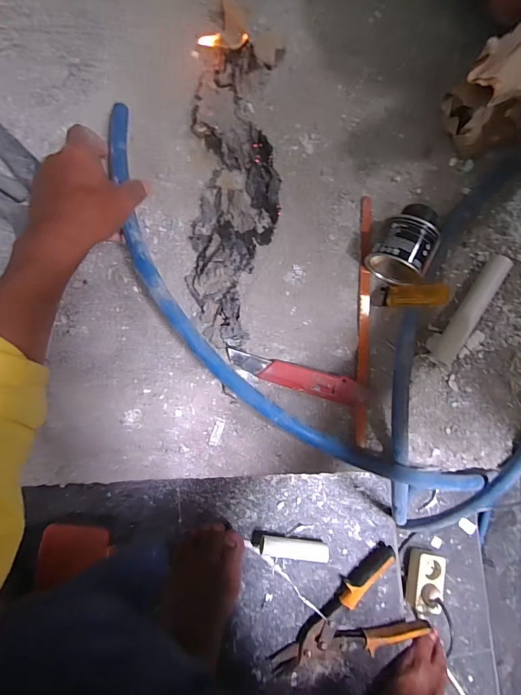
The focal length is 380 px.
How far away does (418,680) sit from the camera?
1.836 ft

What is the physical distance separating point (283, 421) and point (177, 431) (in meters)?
0.124

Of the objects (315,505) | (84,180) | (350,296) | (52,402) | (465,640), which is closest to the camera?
(84,180)

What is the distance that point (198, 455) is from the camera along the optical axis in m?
0.441

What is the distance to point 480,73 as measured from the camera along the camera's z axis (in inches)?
14.11

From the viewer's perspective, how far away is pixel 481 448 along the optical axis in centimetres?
46.6

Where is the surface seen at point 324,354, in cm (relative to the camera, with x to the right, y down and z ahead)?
(7.7, 0.8, 45.0)

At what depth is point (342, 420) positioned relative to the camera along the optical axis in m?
0.458

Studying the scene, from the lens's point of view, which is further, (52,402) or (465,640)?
(465,640)

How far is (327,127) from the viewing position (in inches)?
18.52

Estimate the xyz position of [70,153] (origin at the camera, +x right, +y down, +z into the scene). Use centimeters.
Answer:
(-16.5, -16.8, 32.9)

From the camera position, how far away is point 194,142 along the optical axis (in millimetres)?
452

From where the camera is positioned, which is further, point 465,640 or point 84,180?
point 465,640

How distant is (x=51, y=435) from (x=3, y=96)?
1.248 ft

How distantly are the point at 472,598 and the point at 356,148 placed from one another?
925 millimetres

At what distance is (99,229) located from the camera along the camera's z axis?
12.71 inches

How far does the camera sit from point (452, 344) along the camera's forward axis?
1.497 ft

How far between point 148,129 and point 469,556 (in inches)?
38.80

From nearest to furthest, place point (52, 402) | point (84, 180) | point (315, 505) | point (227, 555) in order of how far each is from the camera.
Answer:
point (84, 180) < point (52, 402) < point (227, 555) < point (315, 505)

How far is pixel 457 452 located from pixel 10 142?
62.6 cm

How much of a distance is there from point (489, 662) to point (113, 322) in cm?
104.0

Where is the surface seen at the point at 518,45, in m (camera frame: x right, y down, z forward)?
(0.245, -0.287, 0.360)

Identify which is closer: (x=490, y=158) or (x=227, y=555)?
(x=490, y=158)
